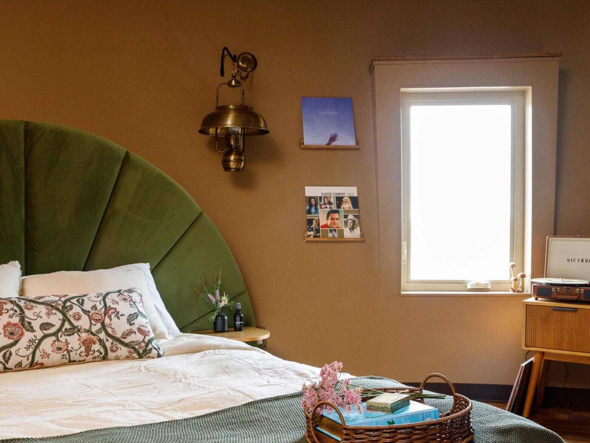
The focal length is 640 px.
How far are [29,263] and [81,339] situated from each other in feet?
2.76

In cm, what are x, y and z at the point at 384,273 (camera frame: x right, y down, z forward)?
(53, 31, 384)

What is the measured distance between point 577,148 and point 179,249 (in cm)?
240

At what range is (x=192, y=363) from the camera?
2433 mm

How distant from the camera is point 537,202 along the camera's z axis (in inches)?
152

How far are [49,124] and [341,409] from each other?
7.48 feet

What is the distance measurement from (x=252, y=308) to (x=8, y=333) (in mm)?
1641

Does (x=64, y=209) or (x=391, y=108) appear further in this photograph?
(x=391, y=108)

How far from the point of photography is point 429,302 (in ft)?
12.7

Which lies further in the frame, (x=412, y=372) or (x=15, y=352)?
(x=412, y=372)

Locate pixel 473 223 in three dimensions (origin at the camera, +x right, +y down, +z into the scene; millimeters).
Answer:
(1088, 17, 4035)

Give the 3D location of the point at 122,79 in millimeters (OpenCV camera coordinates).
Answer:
(-969, -799, 3527)

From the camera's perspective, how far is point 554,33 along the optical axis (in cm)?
396

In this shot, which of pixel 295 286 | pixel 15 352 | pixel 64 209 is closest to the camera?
pixel 15 352

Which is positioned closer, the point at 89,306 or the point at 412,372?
the point at 89,306

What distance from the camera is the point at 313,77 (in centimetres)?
386

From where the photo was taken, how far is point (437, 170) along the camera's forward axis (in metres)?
4.04

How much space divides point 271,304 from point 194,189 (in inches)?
32.4

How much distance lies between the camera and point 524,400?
367 centimetres

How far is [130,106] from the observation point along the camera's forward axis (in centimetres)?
354

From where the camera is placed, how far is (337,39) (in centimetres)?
389

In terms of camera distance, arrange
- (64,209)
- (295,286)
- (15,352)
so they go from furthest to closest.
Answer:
(295,286), (64,209), (15,352)

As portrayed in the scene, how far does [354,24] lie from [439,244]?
1.43 meters
